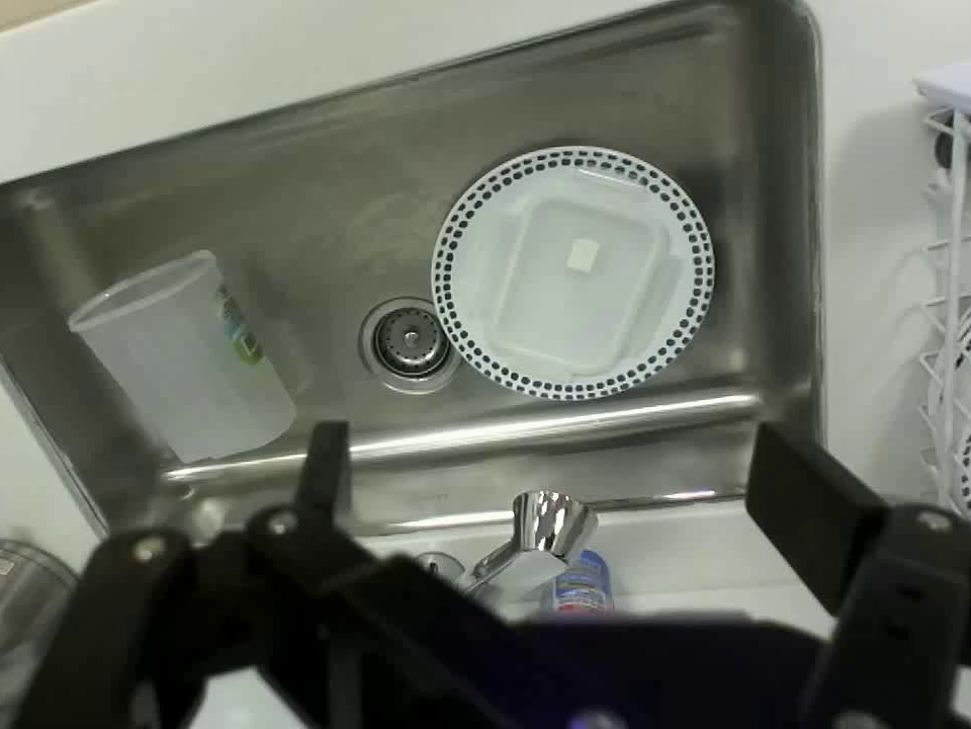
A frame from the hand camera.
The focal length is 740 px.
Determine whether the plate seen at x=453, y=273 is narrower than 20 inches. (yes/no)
Yes.
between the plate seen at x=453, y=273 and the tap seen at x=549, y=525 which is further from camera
The plate.
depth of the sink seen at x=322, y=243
Approx. 76.4 centimeters.
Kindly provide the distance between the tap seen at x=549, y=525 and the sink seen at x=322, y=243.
Approx. 40.0 centimeters.
